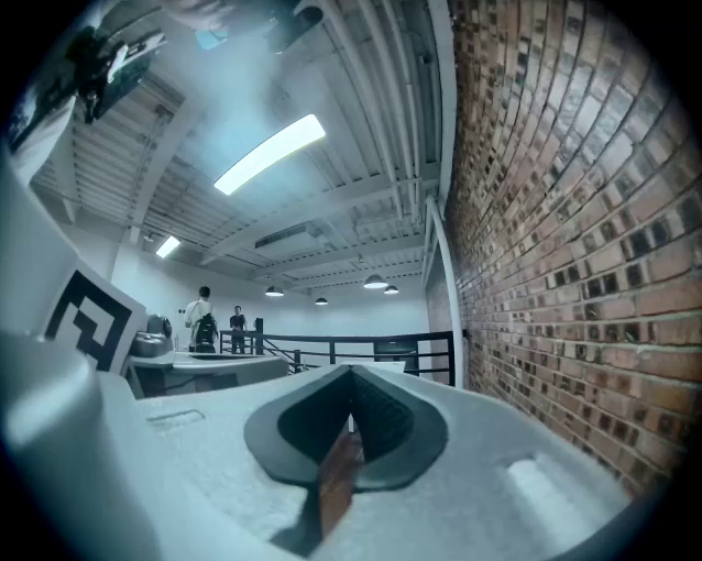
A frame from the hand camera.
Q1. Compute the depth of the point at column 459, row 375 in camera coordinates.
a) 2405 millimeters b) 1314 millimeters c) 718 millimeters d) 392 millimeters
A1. b

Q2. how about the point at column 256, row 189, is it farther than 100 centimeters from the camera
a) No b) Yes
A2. b

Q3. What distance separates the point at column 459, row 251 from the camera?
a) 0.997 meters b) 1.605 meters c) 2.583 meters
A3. b

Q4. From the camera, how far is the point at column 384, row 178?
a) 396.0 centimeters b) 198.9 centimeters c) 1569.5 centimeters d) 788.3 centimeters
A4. b

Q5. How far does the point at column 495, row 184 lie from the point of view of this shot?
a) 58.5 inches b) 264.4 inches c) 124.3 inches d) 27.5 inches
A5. d

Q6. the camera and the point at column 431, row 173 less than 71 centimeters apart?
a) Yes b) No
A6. b

